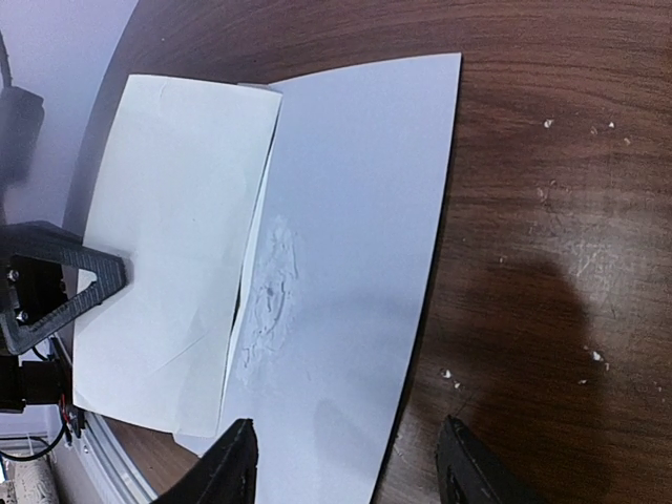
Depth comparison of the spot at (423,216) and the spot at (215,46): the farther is the spot at (215,46).
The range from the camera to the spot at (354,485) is 0.121 meters.
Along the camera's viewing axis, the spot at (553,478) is 0.083 meters out.
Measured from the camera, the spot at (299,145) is 0.162 meters away.
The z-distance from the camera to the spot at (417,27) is 0.133 meters.
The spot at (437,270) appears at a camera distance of 0.118 meters.
